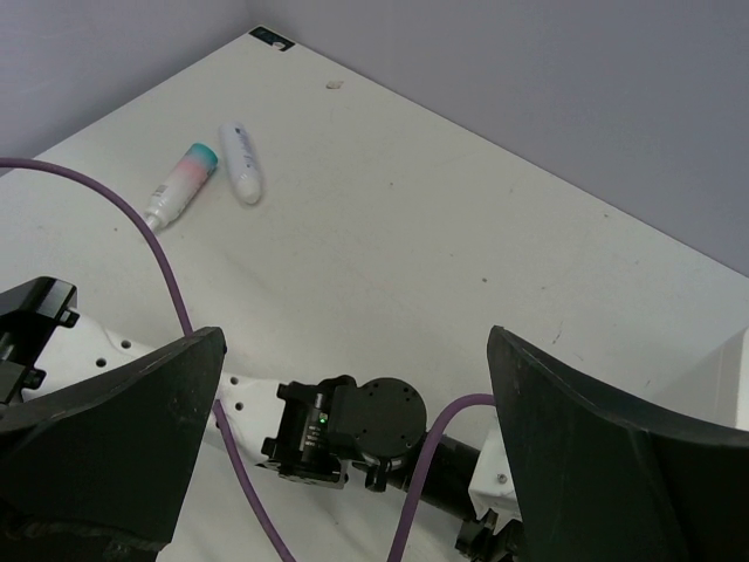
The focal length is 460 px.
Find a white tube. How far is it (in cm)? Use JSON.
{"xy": [240, 160], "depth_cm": 67.0}
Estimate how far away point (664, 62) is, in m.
0.48
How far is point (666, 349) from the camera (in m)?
0.53
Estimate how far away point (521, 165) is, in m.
0.69
